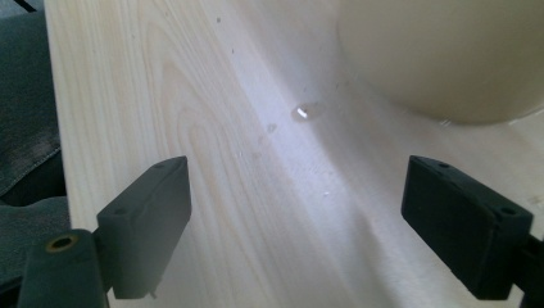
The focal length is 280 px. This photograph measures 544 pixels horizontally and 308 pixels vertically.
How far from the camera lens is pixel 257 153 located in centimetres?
14.9

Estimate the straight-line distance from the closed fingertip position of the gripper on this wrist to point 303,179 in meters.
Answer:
0.031

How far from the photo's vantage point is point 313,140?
15.0cm

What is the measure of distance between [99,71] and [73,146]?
0.055m

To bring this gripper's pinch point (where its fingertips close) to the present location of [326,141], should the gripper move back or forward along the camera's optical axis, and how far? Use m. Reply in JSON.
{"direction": "forward", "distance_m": 0.037}

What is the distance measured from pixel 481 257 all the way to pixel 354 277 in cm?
6.6

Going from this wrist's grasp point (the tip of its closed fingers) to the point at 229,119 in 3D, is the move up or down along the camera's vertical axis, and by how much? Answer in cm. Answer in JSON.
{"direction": "up", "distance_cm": 2.6}

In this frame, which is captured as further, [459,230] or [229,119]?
[229,119]

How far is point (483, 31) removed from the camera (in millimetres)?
104

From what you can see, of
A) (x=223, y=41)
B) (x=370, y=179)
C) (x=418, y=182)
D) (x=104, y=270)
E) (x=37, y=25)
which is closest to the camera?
(x=104, y=270)

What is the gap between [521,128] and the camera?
0.145m

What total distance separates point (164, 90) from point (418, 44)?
0.457 feet

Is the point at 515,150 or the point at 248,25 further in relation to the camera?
the point at 248,25

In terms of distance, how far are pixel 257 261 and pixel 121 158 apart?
0.093 meters

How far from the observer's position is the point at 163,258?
2.95 inches

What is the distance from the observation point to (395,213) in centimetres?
13.1

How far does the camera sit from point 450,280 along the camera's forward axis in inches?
4.66

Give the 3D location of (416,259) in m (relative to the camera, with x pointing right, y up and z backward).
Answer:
(0.064, -0.047, -0.123)

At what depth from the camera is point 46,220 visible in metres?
0.239

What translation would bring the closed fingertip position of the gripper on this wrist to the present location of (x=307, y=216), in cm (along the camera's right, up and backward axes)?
(0.8, -2.3, -2.1)

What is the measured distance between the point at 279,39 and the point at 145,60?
0.088m

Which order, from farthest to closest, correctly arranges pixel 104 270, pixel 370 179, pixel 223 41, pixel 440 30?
1. pixel 223 41
2. pixel 370 179
3. pixel 440 30
4. pixel 104 270

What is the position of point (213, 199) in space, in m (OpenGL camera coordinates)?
(-0.029, -0.023, -0.140)

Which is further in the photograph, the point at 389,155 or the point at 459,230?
the point at 389,155

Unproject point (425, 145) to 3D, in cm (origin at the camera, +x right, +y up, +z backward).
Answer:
(8.0, 0.4, -14.4)

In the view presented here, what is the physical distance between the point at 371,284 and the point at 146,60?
18.1 centimetres

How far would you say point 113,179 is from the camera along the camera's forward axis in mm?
148
